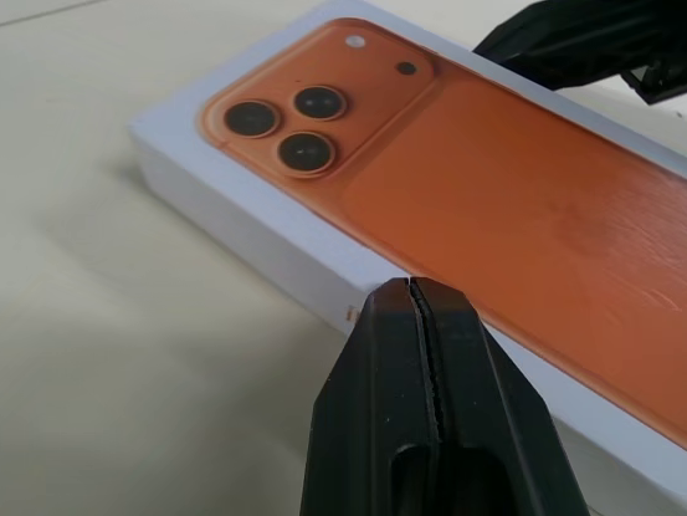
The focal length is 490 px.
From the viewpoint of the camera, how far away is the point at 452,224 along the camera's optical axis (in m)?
0.11

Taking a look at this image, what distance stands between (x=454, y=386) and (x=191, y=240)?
10.0 centimetres

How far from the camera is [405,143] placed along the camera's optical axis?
130 mm

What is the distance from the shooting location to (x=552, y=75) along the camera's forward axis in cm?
17.1

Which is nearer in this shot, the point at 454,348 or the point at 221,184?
the point at 454,348

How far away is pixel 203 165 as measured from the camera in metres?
0.12

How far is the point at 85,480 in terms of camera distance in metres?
0.10

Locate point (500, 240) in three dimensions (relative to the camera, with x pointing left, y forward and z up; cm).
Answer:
(-3.6, 11.1, 0.4)

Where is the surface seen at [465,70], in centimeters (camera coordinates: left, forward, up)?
(-3.9, 15.4, 6.0)

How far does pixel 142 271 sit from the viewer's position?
130mm

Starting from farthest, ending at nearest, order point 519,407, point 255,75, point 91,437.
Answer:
1. point 255,75
2. point 91,437
3. point 519,407

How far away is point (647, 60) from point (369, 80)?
0.348ft

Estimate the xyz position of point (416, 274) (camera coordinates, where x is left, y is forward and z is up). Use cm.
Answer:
(-1.6, 10.4, -0.3)

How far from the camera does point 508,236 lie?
112mm

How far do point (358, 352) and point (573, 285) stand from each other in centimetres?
6.1

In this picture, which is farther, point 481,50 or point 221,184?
point 481,50

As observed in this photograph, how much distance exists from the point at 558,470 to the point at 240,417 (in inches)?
2.79

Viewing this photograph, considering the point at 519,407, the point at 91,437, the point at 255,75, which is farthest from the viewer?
the point at 255,75

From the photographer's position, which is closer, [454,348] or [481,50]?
[454,348]

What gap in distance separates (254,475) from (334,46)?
0.416ft

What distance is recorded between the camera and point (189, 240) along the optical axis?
0.14 m

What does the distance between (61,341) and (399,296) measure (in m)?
0.08

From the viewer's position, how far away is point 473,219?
0.376ft
